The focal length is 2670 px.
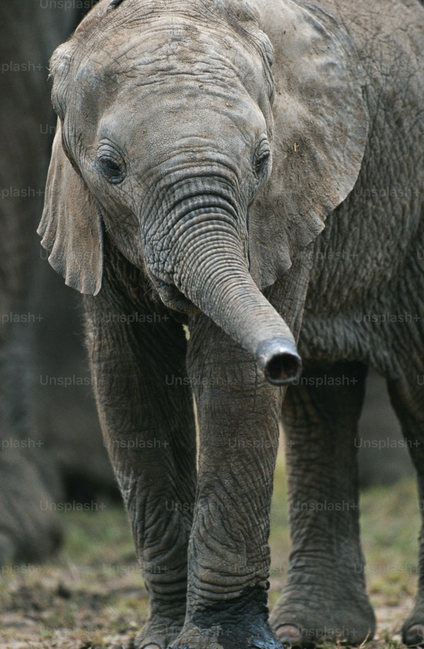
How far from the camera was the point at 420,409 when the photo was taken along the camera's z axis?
10.9 m

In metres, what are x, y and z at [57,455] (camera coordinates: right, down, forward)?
(-1.09, 0.92, 18.80)

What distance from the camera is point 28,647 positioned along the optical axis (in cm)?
1066

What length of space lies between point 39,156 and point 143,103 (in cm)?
716

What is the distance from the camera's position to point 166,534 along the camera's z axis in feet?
31.5

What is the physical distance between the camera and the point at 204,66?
808 cm

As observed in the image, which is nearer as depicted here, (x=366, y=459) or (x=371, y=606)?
(x=371, y=606)

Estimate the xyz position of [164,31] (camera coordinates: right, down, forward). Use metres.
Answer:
(-0.15, -0.90, 8.19)

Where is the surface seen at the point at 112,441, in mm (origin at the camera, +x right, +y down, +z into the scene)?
(-362, 425, 9702)

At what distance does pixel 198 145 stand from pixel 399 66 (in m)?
2.68

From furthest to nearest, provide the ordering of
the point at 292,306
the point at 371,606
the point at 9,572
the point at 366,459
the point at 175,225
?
the point at 366,459 → the point at 9,572 → the point at 371,606 → the point at 292,306 → the point at 175,225

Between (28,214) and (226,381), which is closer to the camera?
(226,381)

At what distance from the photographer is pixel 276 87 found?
904cm

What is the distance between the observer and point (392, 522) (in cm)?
1701

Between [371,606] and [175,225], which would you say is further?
[371,606]

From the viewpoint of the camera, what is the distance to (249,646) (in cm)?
886

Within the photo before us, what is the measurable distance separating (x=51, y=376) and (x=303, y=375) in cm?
828

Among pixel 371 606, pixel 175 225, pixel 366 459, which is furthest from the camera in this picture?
pixel 366 459

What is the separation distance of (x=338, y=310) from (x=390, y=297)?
1.56 ft

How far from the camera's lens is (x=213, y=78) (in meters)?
8.06

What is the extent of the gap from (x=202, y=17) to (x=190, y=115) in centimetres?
57

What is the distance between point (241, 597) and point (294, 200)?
1360 mm

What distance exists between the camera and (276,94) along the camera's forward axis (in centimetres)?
900
